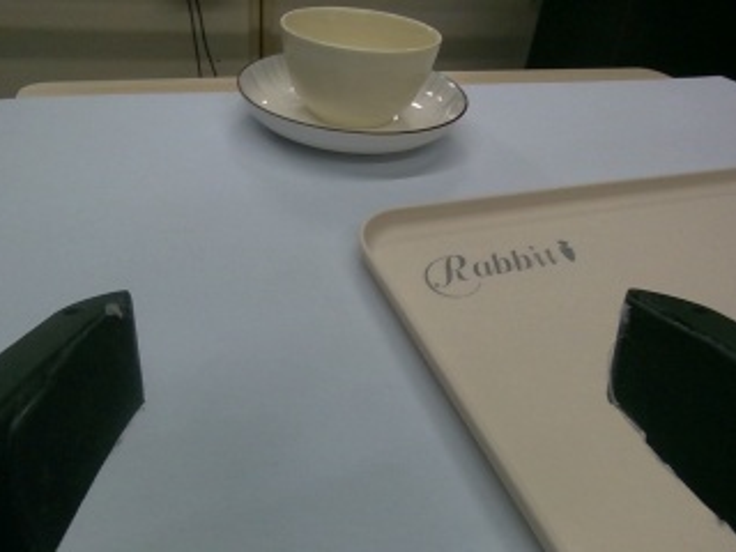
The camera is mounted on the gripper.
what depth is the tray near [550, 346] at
About 24.5 cm.

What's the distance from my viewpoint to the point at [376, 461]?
18.9 cm from the camera.

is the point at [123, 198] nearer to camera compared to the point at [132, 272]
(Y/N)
N

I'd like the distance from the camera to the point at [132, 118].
Approximately 37.5 cm.

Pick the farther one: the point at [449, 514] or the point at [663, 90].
I'd go with the point at [663, 90].

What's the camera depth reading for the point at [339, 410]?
It's about 20.3 cm away.

